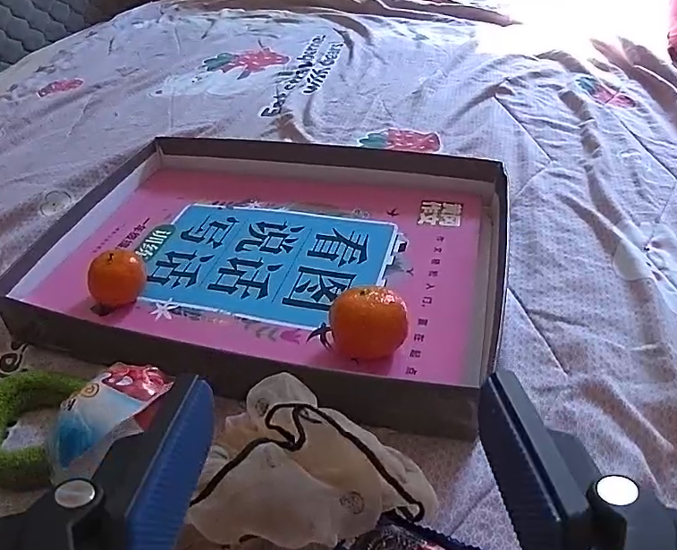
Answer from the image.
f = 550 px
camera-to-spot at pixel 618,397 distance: 248 mm
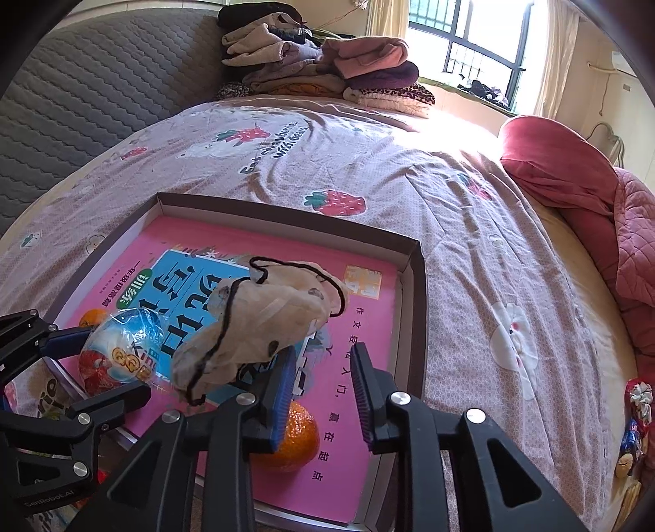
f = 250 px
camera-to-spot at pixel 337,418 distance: 137 mm
